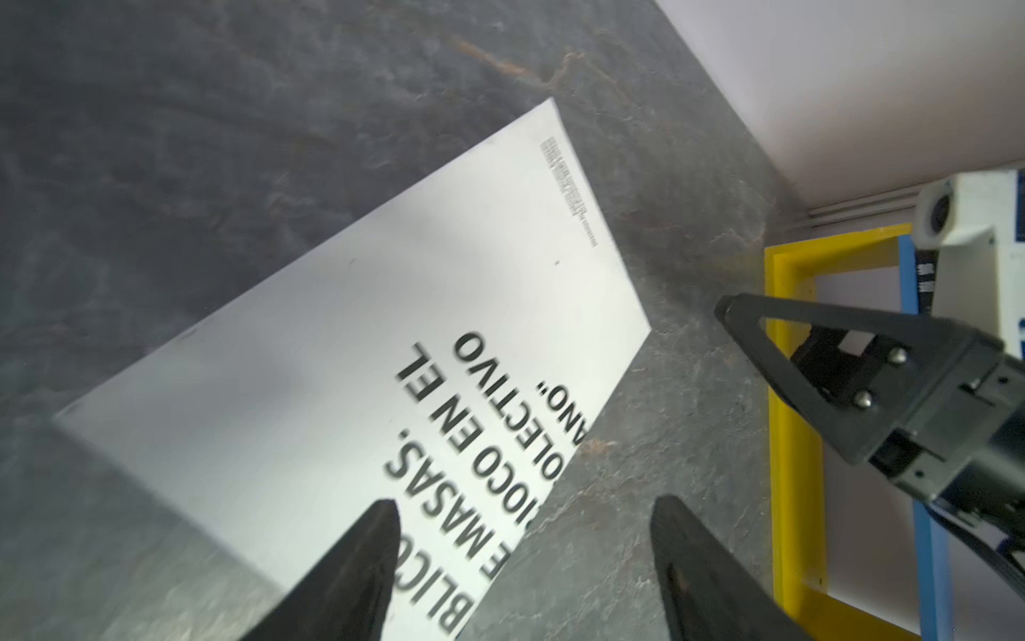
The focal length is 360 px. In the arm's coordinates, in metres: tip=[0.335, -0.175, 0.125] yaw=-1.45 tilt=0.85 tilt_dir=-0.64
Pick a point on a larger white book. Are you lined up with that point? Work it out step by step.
Larger white book: pixel (414, 370)
Going straight down, the gripper lands at: (385, 451)
Offset right in the picture ~ 0.012 m
Offset up in the picture ~ 0.035 m
Picture right, in the arm's axes = (cos(yaw), sin(yaw)) = (cos(-1.45), sin(-1.45)) = (0.121, -0.993)
Picture up, in the arm's axes = (-sin(yaw), cos(yaw)) = (0.993, 0.121)
Move = offset right * picture right + offset up * picture up = 0.012 * (0.121, -0.993) + 0.035 * (0.993, 0.121) = (0.036, -0.008) m
Target = tip + move = (0.335, -0.175) + (0.036, -0.008) = (0.371, -0.183) m
Length of the move = sqrt(0.036**2 + (-0.008)**2) = 0.037 m
Lined up (within 0.02 m)? 0.037 >= 0.02, so no
